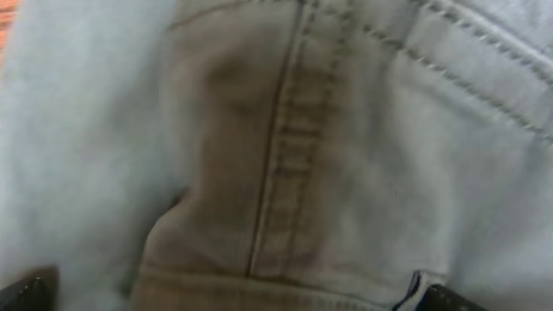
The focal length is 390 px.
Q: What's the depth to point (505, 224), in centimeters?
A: 9.5 cm.
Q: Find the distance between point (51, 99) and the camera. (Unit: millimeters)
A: It's about 93 mm away.
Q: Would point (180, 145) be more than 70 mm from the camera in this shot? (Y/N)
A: Y
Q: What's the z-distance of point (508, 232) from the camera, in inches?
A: Close to 3.7 in.
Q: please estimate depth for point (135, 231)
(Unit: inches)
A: 3.8 in or so.
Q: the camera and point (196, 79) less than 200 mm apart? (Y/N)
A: Y
